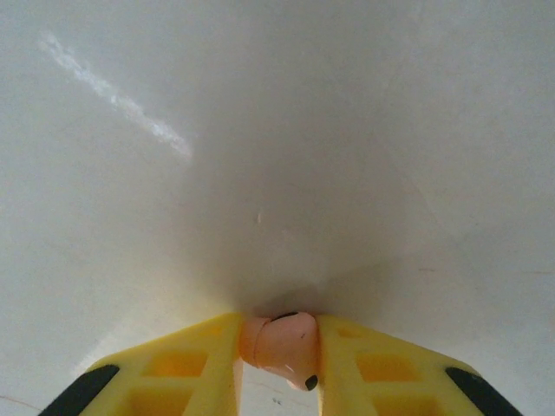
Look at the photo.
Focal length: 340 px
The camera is 2.4 in above the table.
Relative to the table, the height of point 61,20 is 0.0 in.
